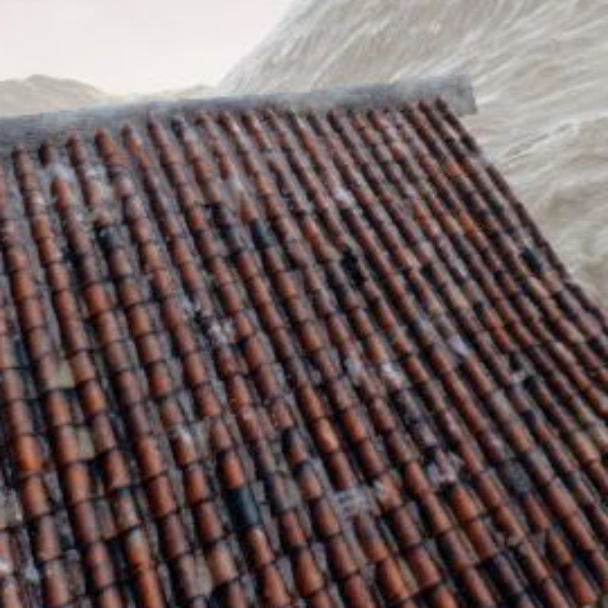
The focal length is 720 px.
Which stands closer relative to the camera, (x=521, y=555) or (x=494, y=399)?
(x=521, y=555)

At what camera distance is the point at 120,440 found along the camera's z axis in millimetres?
4022

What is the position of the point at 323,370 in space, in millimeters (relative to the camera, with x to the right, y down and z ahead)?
(107, 371, 4654)

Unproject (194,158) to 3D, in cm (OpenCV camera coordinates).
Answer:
(-80, -108, 514)

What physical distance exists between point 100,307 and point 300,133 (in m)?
2.31

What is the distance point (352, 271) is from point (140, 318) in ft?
5.20

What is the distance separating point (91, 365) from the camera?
4.12m

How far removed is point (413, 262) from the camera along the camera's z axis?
17.9ft

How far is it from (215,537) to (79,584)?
26.5 inches

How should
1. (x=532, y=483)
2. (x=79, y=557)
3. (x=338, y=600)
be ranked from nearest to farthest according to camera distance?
(x=79, y=557) → (x=338, y=600) → (x=532, y=483)

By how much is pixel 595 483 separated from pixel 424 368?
1.22 metres

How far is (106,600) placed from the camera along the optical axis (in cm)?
357

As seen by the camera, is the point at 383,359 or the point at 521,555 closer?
the point at 521,555

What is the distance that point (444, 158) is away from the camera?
243 inches

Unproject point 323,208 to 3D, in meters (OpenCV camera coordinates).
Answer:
(0.14, -0.74, 5.35)

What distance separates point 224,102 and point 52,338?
2.38 m

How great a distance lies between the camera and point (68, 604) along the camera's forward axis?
3512 millimetres

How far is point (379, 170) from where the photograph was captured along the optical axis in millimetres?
5880

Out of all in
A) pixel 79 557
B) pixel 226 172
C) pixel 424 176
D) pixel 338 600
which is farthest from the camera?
pixel 424 176

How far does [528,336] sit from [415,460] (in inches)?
56.2

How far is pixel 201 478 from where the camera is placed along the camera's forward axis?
13.2 feet

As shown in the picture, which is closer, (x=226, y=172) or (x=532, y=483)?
(x=532, y=483)

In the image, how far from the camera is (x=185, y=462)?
4.05m
